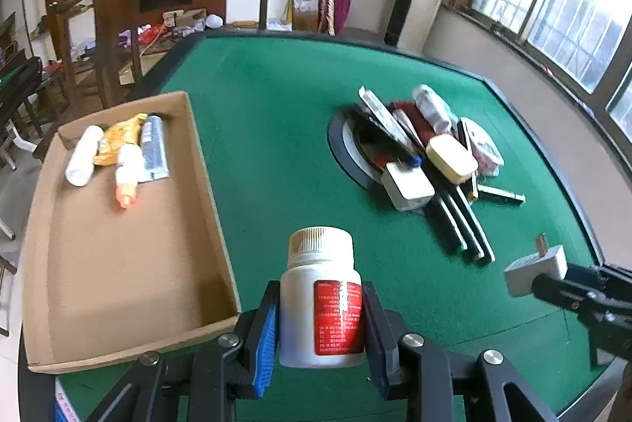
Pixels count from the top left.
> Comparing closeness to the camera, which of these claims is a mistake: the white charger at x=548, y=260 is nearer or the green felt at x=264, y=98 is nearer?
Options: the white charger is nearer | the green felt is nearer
the green felt is nearer
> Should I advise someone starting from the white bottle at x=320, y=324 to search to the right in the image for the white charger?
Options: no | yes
yes
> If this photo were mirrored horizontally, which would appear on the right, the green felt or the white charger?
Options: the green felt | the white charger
the green felt
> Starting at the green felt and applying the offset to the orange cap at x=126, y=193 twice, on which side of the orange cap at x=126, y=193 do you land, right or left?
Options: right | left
left
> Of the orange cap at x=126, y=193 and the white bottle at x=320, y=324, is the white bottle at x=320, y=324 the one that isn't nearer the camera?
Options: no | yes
no
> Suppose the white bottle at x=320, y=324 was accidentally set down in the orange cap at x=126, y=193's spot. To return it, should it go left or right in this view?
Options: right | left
right
